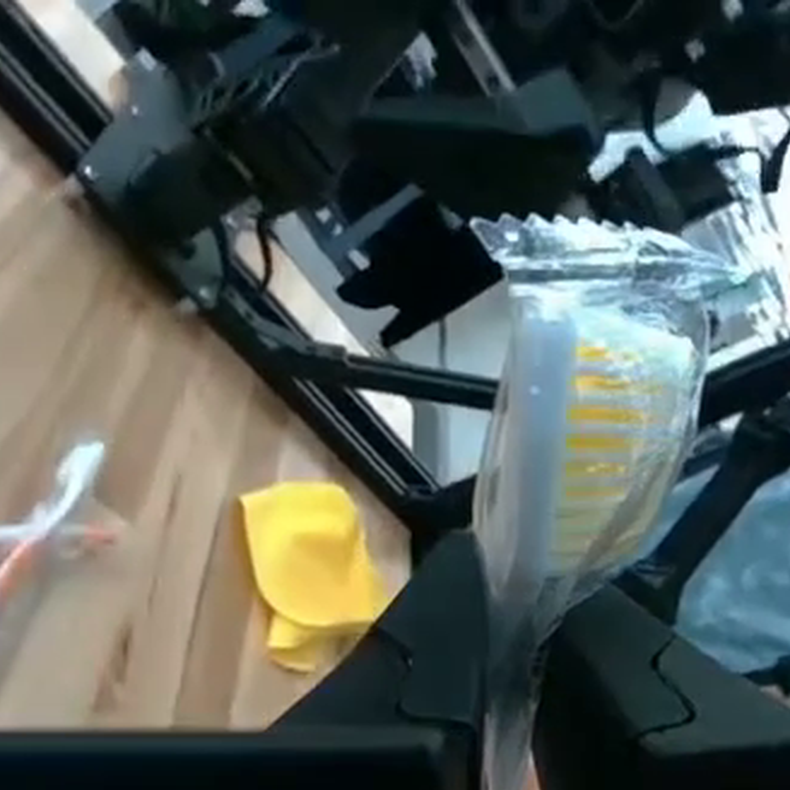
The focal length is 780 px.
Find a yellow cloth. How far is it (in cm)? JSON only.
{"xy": [311, 567], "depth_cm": 53.4}
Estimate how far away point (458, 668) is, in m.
0.067
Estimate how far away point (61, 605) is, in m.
0.378
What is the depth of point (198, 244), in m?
0.571
